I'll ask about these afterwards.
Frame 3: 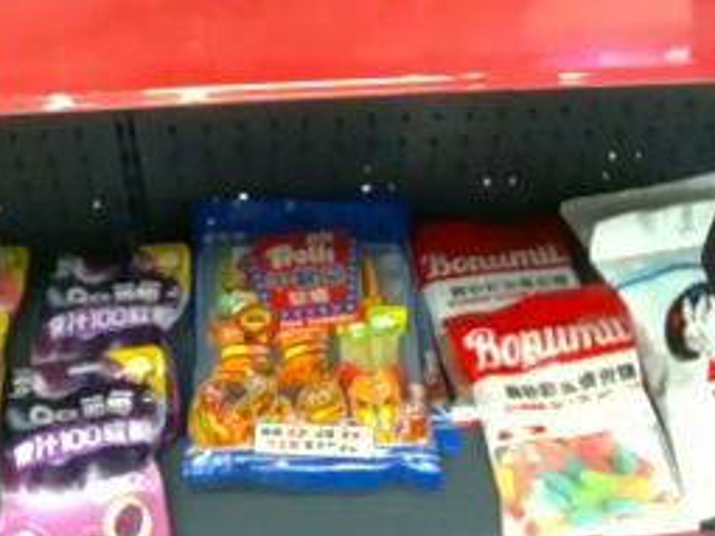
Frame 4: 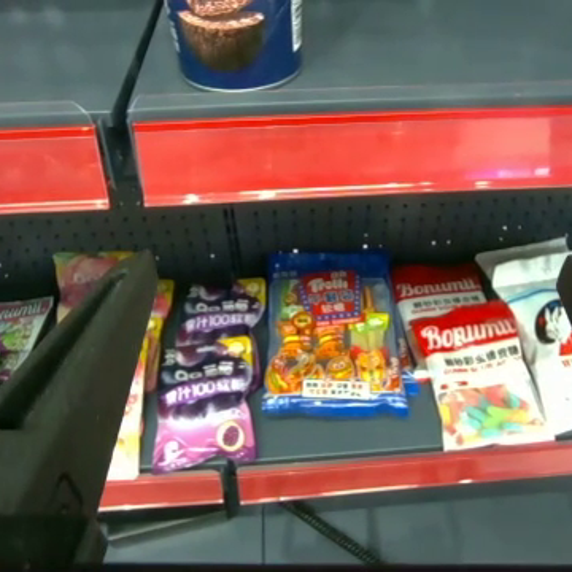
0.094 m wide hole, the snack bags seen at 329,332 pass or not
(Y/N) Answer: N
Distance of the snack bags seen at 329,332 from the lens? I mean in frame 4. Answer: around 0.620 m
